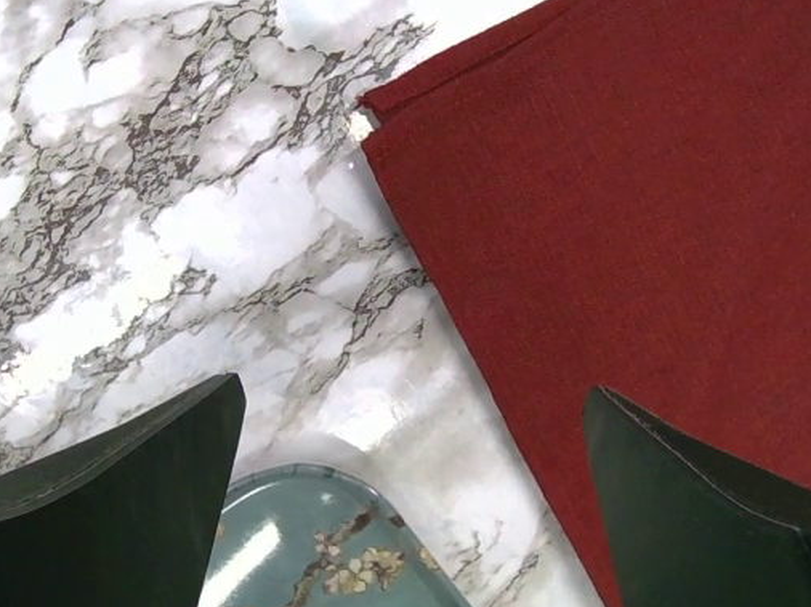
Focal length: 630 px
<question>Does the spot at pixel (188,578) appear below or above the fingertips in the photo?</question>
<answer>In the photo, the spot at pixel (188,578) is below the fingertips.</answer>
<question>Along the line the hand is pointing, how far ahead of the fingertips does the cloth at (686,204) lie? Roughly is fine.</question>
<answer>About 13 cm along the axis.</answer>
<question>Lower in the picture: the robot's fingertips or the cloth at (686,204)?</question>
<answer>The robot's fingertips are lower in the picture.</answer>
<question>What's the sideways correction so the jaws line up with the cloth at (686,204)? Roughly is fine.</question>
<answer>It comes to 11 cm to the right.</answer>
